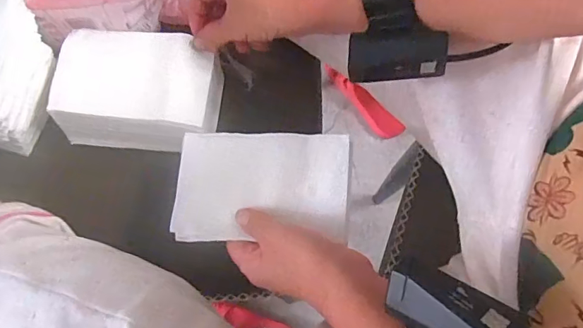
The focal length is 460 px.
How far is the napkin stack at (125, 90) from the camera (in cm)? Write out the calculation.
Endpoints: (49, 92), (222, 92)
True span ≈ 16.5 cm
Span in pixels = 222 - 49 = 173 px
Distance from the camera = focal length * true span / span in pixels = 460 * 16.5 / 173 = 43.9 cm
